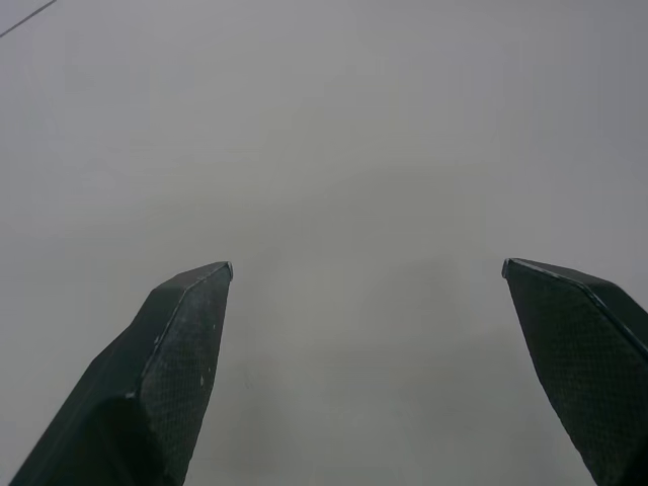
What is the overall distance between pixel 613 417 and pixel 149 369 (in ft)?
0.238

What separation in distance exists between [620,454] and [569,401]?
1.3 cm

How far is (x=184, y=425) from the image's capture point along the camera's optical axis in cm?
6.8

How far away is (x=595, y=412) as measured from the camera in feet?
0.220

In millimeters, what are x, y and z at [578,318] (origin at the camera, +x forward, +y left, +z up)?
(72, -46, -13)

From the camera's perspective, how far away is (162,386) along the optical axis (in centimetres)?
6.1

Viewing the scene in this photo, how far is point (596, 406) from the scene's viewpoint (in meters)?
0.067

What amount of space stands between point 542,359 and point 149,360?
0.078 metres

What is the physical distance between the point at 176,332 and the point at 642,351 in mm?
72

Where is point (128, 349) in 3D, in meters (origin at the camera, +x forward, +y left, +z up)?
(0.060, 0.030, -0.016)

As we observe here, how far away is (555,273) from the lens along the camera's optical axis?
80 mm

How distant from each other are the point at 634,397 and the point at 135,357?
75mm

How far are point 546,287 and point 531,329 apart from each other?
1.4 cm

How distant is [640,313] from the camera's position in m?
0.065

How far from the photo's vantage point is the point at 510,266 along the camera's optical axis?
100mm

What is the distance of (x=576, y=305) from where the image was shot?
72mm

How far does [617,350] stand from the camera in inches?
2.45

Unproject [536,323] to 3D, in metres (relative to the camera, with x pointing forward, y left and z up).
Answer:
(0.087, -0.047, -0.017)
